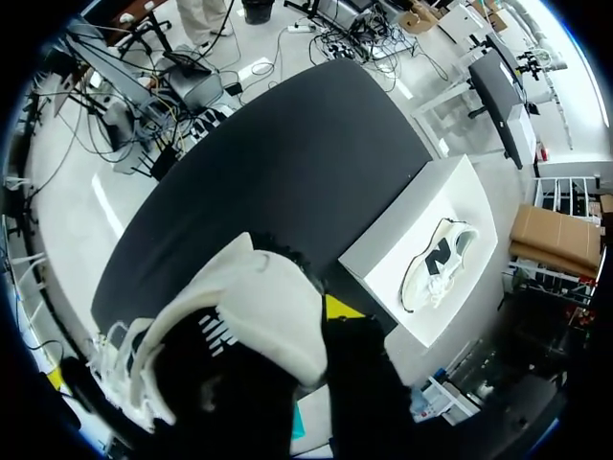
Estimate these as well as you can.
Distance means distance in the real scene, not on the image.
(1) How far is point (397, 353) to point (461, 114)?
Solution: approx. 2490mm
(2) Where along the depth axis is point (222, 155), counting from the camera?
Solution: approx. 383mm
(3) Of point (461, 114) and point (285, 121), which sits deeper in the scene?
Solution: point (461, 114)
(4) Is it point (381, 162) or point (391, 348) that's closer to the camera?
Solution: point (381, 162)
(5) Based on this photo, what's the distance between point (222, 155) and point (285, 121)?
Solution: approx. 157mm
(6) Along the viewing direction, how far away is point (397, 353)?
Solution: approx. 1508mm
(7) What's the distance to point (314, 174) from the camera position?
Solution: approx. 426mm
